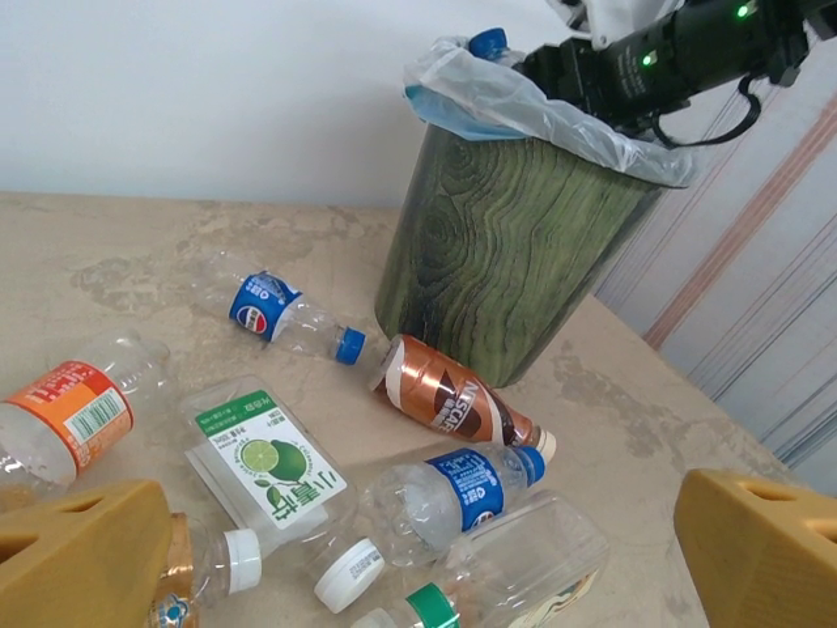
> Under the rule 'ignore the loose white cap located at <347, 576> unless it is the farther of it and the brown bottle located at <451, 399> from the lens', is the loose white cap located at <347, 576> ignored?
yes
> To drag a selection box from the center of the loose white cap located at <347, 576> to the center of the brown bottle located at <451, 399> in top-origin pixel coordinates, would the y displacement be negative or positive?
negative
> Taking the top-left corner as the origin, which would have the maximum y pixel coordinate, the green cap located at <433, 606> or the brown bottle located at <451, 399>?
the green cap
